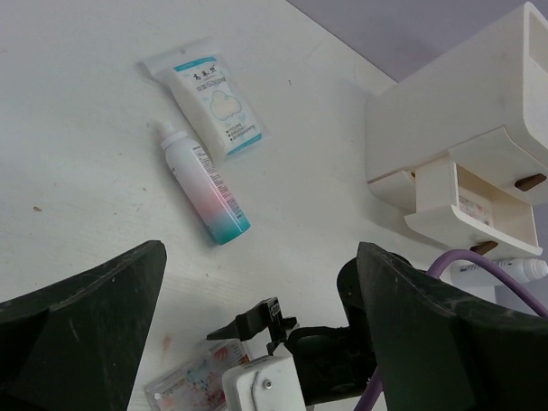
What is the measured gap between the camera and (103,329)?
9.8cm

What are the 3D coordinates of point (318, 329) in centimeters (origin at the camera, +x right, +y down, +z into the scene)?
(3.9, 11.0, 31.3)

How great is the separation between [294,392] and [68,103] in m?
0.365

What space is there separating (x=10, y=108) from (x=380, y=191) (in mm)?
525

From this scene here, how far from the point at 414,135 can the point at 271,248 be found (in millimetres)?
293

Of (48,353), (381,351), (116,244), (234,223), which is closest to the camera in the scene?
(48,353)

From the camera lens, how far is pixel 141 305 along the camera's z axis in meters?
0.125

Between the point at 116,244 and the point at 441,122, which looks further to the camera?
the point at 441,122

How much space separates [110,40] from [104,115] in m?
0.102

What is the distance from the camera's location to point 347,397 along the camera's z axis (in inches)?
11.43

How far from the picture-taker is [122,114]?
411 millimetres

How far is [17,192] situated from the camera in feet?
1.095

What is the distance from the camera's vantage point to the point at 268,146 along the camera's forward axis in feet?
1.708

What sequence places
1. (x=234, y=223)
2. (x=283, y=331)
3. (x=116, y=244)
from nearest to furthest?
(x=283, y=331), (x=116, y=244), (x=234, y=223)

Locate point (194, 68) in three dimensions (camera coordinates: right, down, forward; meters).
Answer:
(-0.098, -0.169, 0.436)

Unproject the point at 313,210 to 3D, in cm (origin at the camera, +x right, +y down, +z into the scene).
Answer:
(6.0, 0.7, 53.7)

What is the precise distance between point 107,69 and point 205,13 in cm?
18.7

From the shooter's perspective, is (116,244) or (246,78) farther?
(246,78)

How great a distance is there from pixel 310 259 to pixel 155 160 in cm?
24.9

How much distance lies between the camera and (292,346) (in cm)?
30.0

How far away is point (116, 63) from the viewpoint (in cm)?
42.4

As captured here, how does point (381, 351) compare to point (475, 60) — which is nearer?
point (381, 351)

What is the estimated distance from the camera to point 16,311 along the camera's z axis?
75mm
